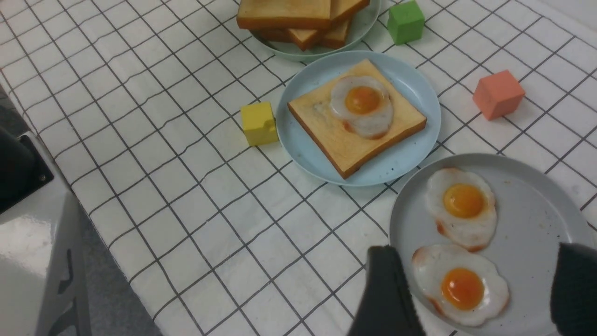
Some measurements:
What depth does the camera see the yellow cube at 258,123 at?
Answer:
47.2 cm
Where along the depth axis is point 199,221, counting from the camera?
Answer:
46.0 cm
how far away is point 479,226 from the camera in this shot
Answer:
42.3 cm
Would the grey plate at 537,209 be more than 24 cm from the camera in this shot? Yes or no?
Answer:
Yes
